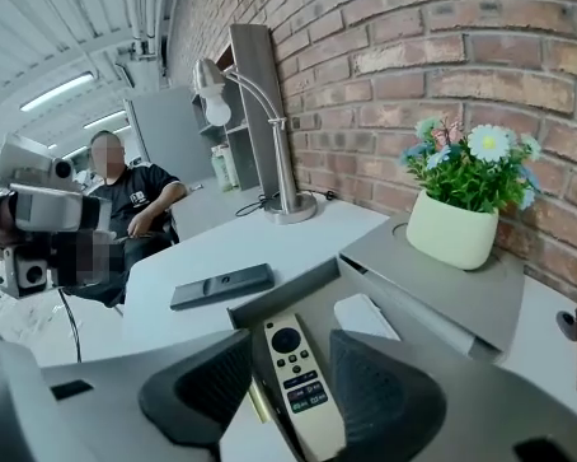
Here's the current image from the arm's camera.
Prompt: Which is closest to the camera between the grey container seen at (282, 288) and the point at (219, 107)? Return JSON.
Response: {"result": "grey container seen at (282, 288)"}

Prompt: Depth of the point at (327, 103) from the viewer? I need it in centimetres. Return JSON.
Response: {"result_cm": 45.8}

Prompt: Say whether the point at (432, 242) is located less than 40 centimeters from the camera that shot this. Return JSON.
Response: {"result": true}

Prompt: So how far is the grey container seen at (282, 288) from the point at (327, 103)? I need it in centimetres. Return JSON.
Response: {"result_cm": 47.5}

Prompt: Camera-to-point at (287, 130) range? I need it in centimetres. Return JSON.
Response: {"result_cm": 64.9}

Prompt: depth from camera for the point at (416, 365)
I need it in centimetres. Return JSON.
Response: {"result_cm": 5.4}

